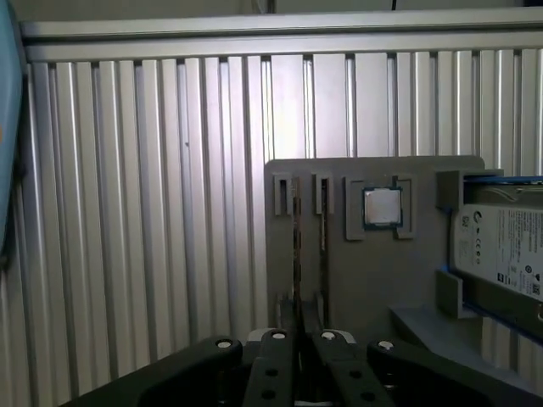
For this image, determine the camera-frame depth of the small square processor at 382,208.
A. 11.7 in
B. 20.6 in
A
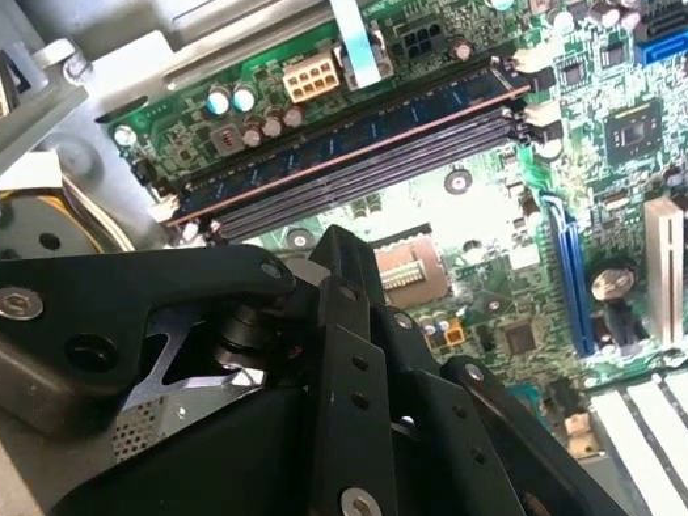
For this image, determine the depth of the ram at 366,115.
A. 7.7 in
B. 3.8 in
A
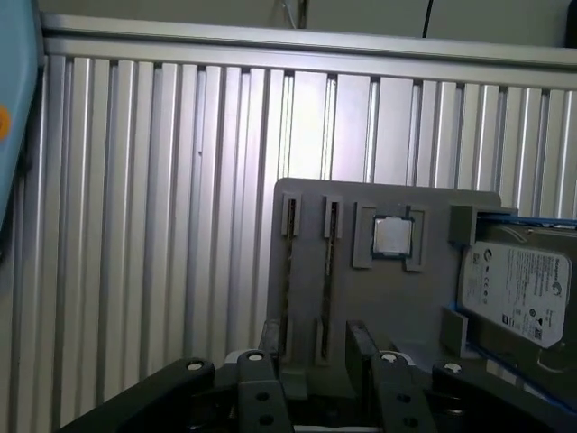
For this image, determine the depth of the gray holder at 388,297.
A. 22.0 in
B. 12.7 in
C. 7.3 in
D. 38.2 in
B
